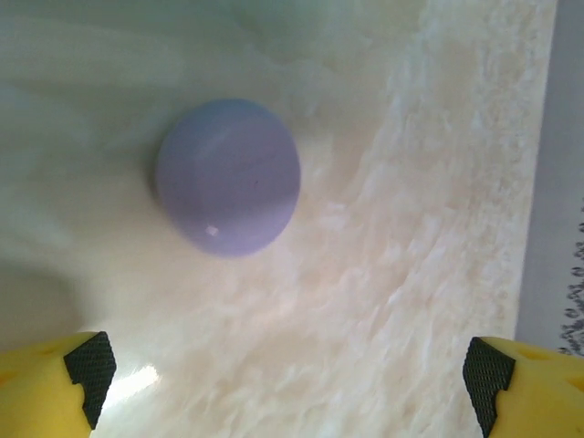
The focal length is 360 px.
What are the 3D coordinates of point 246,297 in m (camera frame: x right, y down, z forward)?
(-0.015, 0.029, 0.140)

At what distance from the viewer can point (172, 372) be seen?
0.402 ft

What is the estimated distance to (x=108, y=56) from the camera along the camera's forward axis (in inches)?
3.70

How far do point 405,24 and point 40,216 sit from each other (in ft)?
0.610

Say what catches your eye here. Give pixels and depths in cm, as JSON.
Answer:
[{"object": "purple round case", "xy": [228, 176], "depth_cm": 10.1}]

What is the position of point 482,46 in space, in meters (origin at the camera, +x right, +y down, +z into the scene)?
(0.140, -0.125, 0.253)

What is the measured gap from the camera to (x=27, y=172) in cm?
8.6

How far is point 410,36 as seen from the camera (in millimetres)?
189

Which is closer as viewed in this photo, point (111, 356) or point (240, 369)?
point (111, 356)

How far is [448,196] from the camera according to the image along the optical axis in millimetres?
252

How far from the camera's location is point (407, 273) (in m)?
0.228

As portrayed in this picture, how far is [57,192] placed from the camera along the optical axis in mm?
91

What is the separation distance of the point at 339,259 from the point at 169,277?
0.089m

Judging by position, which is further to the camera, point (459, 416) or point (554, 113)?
point (554, 113)

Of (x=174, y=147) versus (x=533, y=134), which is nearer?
(x=174, y=147)

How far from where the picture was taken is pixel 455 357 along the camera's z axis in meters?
0.316

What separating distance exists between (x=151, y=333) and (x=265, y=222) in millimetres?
51

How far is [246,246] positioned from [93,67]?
6.4 cm
